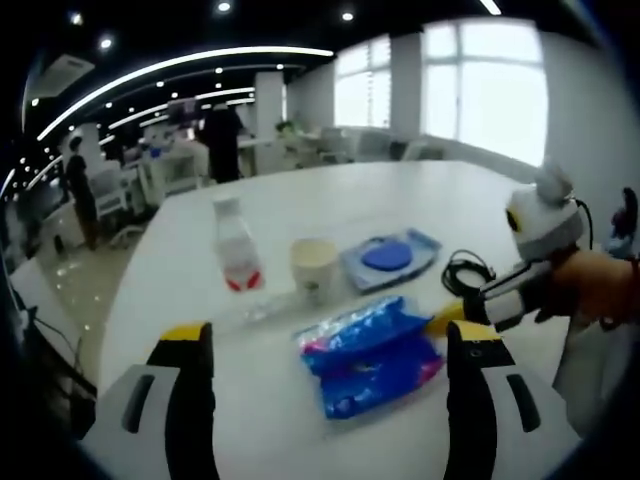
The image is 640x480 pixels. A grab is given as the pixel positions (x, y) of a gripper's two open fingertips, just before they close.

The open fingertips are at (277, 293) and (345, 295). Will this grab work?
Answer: No

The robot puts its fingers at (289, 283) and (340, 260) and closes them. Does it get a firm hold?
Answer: Yes

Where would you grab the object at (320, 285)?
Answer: [[283, 270], [344, 267]]

